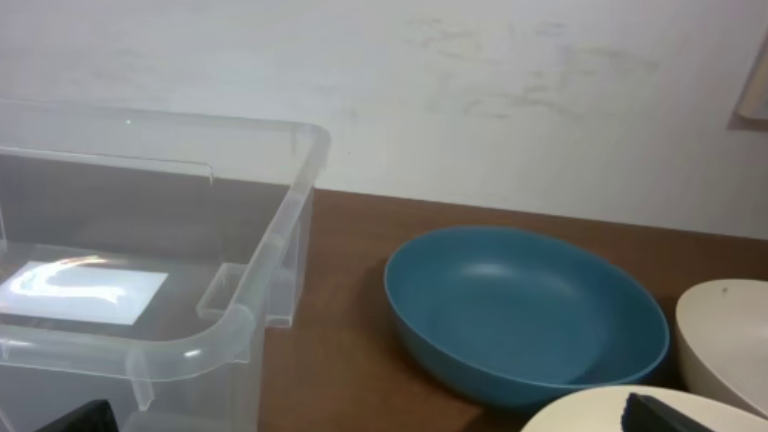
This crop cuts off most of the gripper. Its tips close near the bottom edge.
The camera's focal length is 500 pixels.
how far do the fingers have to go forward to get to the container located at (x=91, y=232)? 340 mm
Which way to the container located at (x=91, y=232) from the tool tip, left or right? Left
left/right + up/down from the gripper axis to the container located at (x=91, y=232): Left: 244 mm, down: 106 mm
